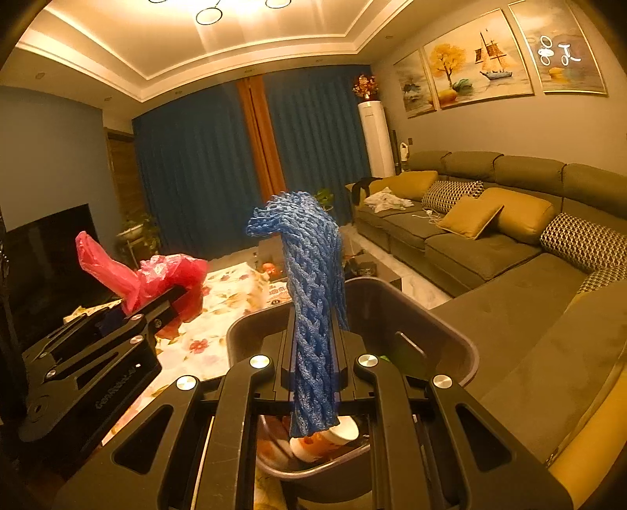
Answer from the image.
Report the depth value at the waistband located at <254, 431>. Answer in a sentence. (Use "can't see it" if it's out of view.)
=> can't see it
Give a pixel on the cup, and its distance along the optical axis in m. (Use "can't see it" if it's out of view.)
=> <333, 436>, 0.19 m
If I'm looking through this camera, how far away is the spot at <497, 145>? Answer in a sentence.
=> The z-distance from the camera to the spot at <497, 145> is 1.41 m.
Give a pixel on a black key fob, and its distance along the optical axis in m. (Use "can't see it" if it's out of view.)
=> can't see it
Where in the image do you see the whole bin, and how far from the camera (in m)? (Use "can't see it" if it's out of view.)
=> <450, 345>, 0.21 m
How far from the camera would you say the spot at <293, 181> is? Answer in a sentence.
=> In this image, the depth of the spot at <293, 181> is roughly 3.09 m.
